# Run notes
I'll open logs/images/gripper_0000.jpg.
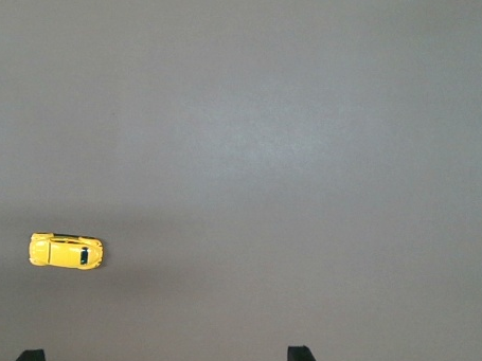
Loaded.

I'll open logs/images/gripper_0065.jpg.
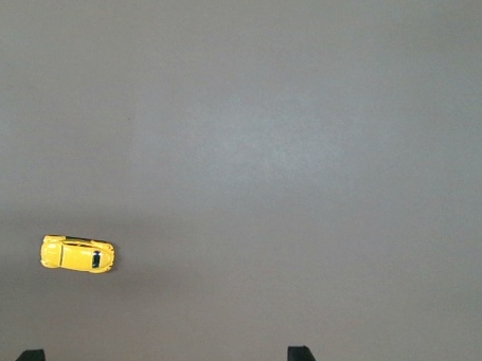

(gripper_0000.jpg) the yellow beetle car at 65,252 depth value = 22 inches
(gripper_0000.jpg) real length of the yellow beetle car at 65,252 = 4 inches
